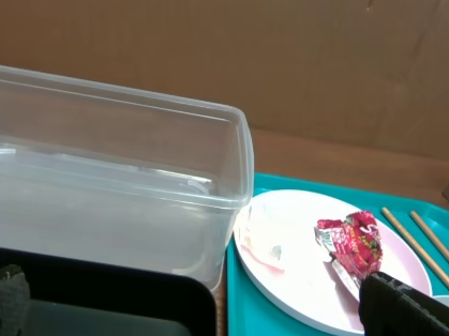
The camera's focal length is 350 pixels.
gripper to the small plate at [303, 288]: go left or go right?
Right.
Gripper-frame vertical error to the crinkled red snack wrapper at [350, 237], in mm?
144 mm down.
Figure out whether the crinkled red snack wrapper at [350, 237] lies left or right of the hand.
Right.
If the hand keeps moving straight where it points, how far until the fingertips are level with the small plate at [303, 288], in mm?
158 mm.
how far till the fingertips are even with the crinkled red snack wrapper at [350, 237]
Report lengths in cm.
20.4 cm.
